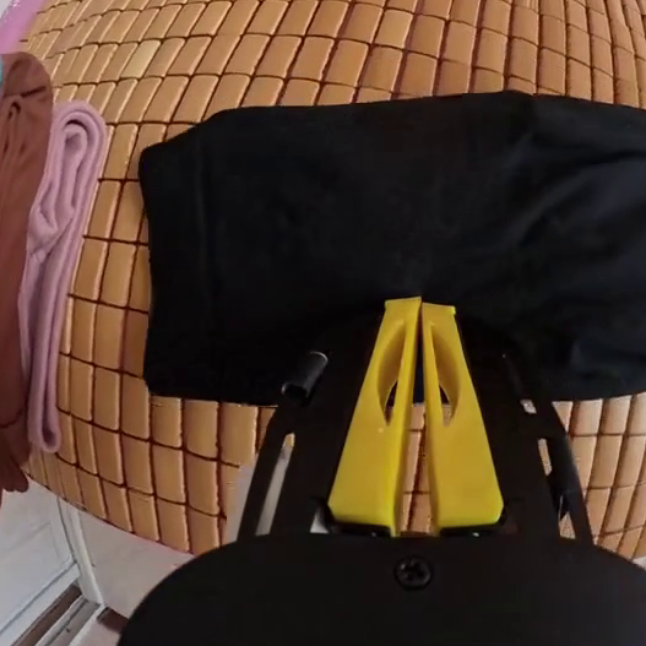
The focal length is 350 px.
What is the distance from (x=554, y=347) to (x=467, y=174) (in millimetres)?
107

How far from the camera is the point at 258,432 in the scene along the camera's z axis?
199 millimetres

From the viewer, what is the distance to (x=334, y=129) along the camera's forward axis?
17.6 centimetres

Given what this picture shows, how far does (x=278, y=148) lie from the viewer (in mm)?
181

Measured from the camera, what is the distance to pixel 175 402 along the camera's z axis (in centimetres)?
20.6

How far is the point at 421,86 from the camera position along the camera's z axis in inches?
7.14

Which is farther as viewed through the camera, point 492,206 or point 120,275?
point 120,275

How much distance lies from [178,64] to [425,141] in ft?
0.63

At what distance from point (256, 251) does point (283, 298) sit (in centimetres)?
3.0

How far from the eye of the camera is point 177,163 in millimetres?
195

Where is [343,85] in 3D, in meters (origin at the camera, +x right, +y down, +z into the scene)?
(0.005, -0.148, 0.188)

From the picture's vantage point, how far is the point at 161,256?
0.660 feet

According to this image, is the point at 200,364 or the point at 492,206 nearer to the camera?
the point at 492,206

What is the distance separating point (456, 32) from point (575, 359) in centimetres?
23.7

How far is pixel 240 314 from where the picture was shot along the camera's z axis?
189 millimetres

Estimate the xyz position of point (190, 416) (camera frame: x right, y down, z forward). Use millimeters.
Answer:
(-82, 55, 205)

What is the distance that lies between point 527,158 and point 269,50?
0.18 meters

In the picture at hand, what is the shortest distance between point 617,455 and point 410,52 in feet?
1.03

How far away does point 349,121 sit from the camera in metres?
0.18

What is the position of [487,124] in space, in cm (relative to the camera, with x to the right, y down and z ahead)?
(8.4, -11.0, 15.5)

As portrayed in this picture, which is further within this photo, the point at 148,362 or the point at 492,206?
the point at 148,362
